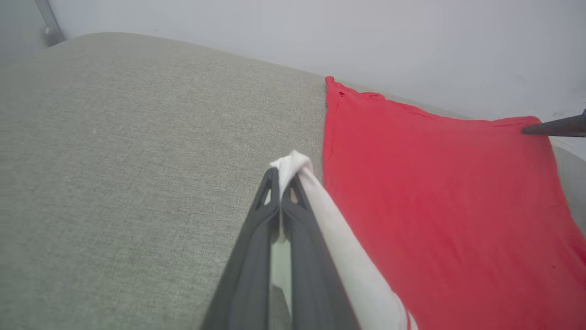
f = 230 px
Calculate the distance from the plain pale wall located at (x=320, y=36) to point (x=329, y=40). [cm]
2.3 cm.
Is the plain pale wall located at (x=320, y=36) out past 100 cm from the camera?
No.
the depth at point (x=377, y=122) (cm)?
30.9 cm.
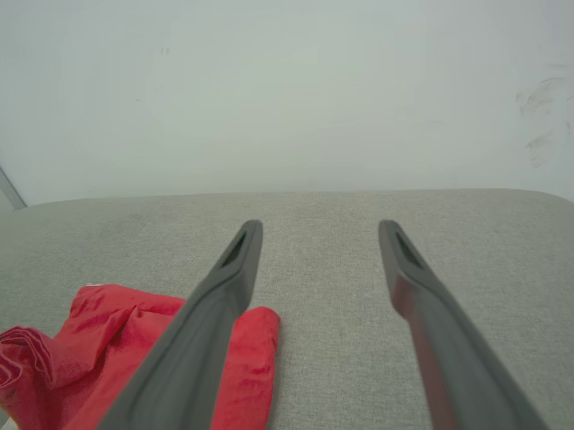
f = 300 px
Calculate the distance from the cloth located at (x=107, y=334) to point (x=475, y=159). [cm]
67.5 cm.
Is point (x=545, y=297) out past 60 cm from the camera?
No.
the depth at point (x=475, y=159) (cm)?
57.8 cm.
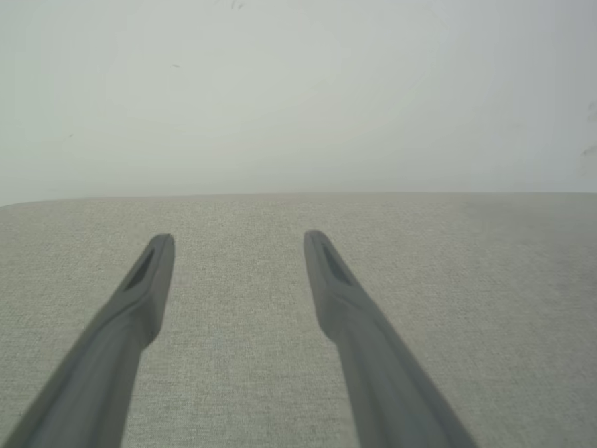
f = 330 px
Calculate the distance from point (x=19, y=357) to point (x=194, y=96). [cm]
47.6 cm.
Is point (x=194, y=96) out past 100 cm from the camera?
No.
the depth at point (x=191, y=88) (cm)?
55.1 cm.
